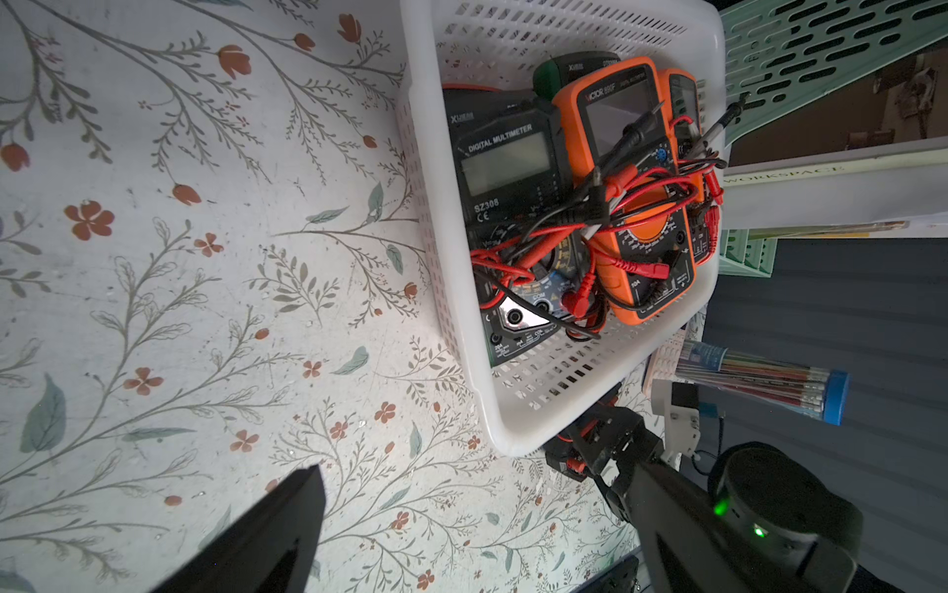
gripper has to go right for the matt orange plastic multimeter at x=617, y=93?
yep
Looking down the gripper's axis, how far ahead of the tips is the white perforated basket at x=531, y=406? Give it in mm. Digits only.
122
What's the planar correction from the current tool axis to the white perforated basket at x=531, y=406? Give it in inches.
1.7 to the right; 3.6 down
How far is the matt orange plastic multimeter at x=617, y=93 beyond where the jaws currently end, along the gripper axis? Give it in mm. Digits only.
196
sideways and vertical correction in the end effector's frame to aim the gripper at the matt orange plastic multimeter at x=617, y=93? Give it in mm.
98 to the right; 101 up
